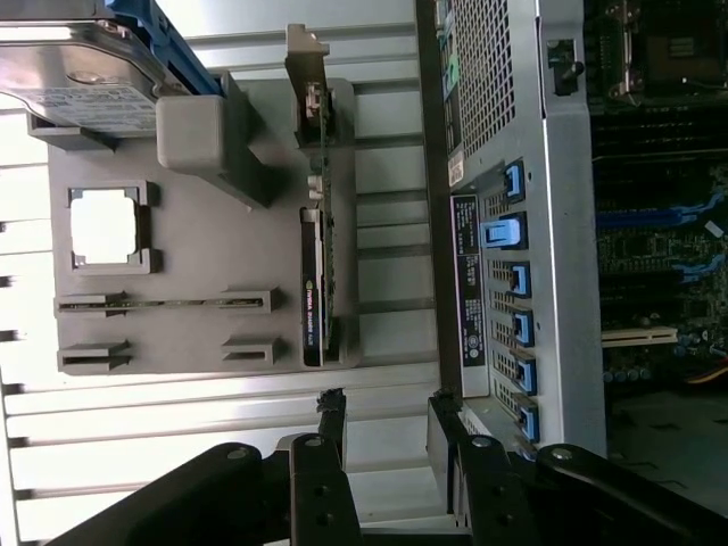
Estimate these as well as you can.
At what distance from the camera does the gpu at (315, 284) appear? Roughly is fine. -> Approximately 25 cm.
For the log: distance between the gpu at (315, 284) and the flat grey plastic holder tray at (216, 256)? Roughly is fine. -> roughly 11 cm
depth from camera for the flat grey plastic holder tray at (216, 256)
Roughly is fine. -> It's roughly 32 cm from the lens.
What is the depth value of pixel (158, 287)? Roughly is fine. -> 32 cm from the camera.
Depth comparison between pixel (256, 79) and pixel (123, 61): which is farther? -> The more distant is pixel (256, 79).
